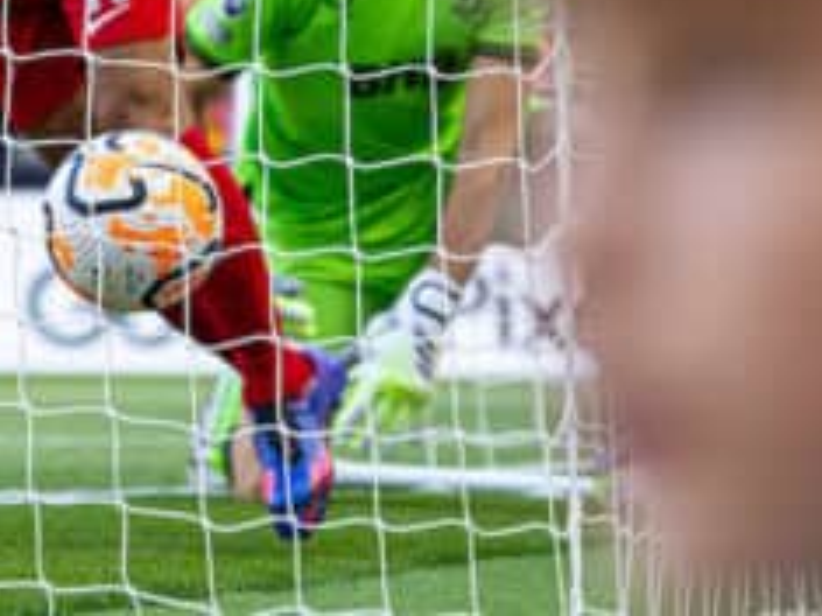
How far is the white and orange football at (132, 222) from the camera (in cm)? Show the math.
Edges: (132, 130), (132, 313)
Real size ≈ 27.9 cm
Size in pixels = 313 − 130 = 183 px
Focal length ≈ 7460 px
Distance from the camera = focal length × real size ÷ size in pixels = 7460 × 27.9 ÷ 183 = 1137.3 cm
